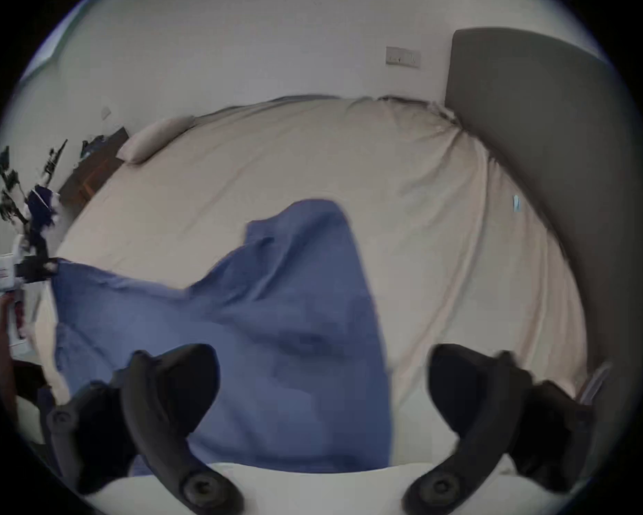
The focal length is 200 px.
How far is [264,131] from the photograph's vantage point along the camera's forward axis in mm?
485

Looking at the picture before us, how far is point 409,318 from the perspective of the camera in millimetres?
185

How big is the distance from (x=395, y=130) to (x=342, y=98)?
45.7cm

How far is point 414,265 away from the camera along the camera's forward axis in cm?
21.8

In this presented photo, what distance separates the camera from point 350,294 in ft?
0.68

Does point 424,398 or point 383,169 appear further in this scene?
point 383,169

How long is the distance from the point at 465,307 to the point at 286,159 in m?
0.40

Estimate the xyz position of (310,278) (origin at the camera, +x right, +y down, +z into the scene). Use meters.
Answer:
(-0.012, 0.024, 0.220)

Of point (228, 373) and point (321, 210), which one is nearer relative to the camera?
point (228, 373)

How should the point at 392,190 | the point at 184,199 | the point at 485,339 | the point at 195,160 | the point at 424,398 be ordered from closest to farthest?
the point at 424,398
the point at 485,339
the point at 392,190
the point at 184,199
the point at 195,160

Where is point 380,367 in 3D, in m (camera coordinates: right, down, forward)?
(0.056, 0.104, 0.162)

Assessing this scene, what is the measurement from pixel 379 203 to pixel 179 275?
1.025 feet

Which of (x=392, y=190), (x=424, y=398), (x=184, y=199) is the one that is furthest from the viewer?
(x=184, y=199)

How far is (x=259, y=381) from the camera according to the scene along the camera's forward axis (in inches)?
6.34

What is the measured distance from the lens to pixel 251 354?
6.96 inches

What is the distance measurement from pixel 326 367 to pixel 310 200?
224 millimetres

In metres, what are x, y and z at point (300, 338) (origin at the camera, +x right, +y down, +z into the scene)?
(-0.020, 0.080, 0.184)

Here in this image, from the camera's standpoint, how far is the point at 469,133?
0.47 metres

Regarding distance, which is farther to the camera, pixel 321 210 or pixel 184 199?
pixel 184 199

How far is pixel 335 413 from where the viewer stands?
14.2 centimetres

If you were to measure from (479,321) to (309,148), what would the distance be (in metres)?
0.43

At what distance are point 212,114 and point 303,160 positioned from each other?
98.0 cm

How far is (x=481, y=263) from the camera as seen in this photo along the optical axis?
0.21m
